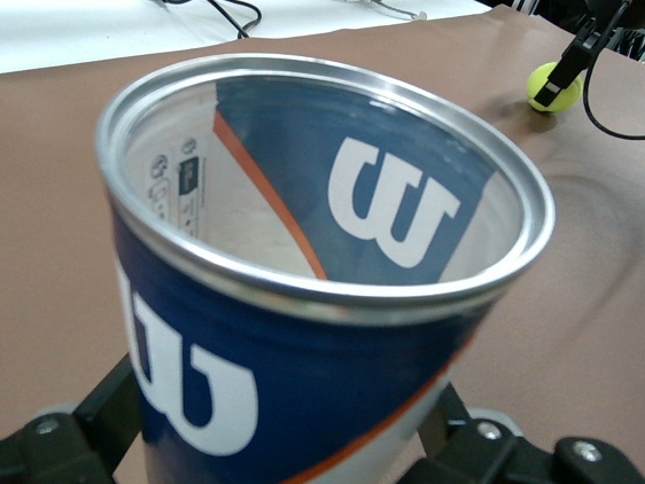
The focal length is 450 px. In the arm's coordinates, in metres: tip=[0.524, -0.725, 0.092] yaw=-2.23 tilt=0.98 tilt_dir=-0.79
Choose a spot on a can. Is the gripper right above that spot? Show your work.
Can: at (324, 225)
Where the gripper would land: (259, 478)
Gap right in the picture ≈ 0.007 m
Gap up in the picture ≈ 0.029 m
Picture right, in the arm's axes = (cos(yaw), sin(yaw)) = (cos(-2.23), sin(-2.23)) = (-0.612, -0.790)
Picture up, in the arm's axes = (-sin(yaw), cos(yaw)) = (0.790, -0.612)
Move = gap right × picture right + gap up × picture up = 0.007 × (-0.612, -0.790) + 0.029 × (0.790, -0.612) = (0.019, -0.023) m
Target = tip + move = (0.524, -0.725) + (0.019, -0.023) = (0.543, -0.748) m
Length of the move = √(0.019² + (-0.023)²) = 0.030 m
Lined up (within 0.02 m)? 0.030 ≥ 0.02, so no
